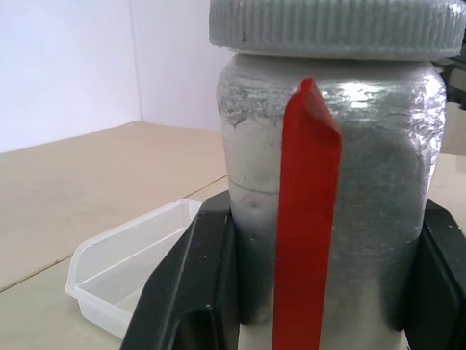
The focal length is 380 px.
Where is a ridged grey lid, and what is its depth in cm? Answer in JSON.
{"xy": [339, 23], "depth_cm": 5.7}
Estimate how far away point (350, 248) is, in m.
0.07
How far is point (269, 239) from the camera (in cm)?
6.9
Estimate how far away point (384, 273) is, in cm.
7.0
